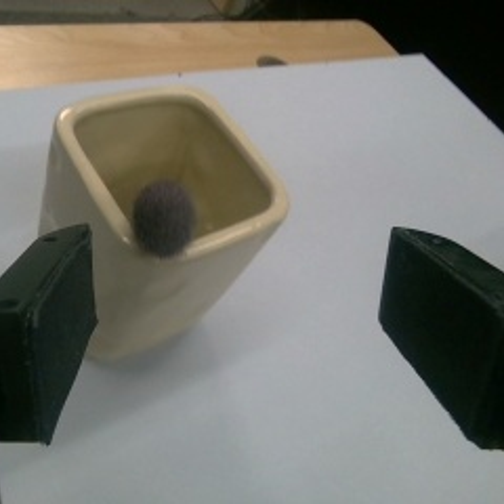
### Looking through the camera, how would the cup at (187, 284) have to move, left/right, up/down and forward/back, to end up at the ball at (164, 217)? Report lengths in millimetres.
left: 6, up: 23 and back: 53

### Is a gripper opening of 30mm too small to fit around the ball? Return a boolean.
False

